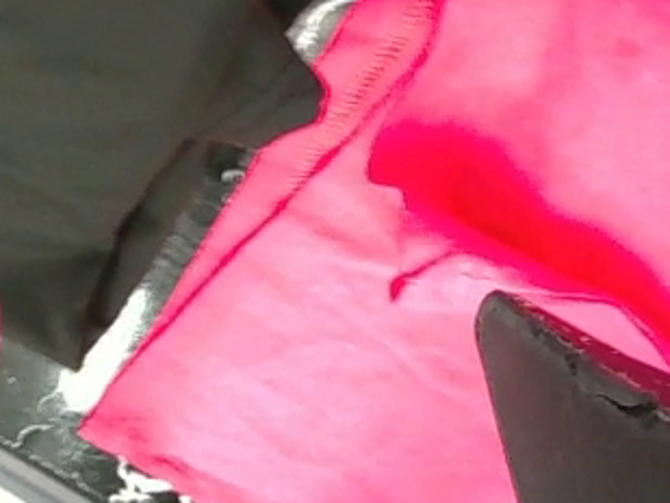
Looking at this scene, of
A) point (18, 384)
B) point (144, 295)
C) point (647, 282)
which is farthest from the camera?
point (18, 384)

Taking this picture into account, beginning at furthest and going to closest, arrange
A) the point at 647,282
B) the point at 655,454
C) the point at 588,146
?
the point at 647,282 → the point at 588,146 → the point at 655,454

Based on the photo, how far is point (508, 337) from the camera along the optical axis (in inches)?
5.57

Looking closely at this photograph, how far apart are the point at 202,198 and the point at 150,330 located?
69 mm

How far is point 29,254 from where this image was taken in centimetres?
23.2

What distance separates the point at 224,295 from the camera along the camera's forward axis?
1.021ft

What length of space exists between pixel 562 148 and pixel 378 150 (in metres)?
0.053

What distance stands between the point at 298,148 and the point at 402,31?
52 mm

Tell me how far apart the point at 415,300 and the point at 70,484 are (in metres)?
0.251

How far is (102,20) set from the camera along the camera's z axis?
172 mm

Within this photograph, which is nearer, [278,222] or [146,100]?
[146,100]

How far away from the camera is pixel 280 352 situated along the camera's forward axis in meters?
0.322

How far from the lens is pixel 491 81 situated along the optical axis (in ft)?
0.729

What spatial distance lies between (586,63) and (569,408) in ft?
0.376

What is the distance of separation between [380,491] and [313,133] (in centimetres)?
16.1

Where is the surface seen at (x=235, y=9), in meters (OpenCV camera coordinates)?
(-0.020, -0.049, 0.168)

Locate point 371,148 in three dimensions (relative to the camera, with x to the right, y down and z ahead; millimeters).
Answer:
(10, -31, 251)

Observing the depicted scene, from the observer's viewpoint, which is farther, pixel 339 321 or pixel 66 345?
pixel 339 321

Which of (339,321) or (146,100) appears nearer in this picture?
(146,100)

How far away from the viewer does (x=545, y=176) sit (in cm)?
23.0

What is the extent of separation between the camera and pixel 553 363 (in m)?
0.121

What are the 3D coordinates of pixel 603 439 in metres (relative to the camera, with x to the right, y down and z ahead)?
(0.031, 0.022, 0.104)

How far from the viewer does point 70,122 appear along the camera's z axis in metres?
0.193
